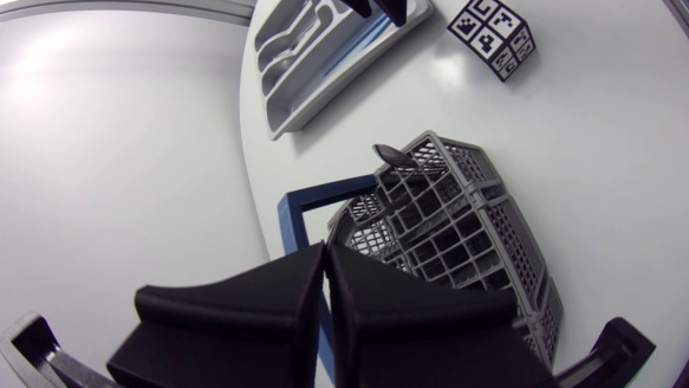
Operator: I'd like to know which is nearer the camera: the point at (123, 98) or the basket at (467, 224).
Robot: basket at (467, 224)
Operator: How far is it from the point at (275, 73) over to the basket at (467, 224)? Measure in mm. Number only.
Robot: 475
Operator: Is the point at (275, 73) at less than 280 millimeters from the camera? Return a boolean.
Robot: false
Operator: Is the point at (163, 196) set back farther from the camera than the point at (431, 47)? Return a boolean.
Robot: true
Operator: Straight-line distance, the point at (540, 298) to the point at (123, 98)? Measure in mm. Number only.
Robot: 953
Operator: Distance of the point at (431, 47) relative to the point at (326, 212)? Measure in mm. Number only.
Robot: 310
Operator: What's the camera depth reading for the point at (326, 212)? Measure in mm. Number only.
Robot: 463
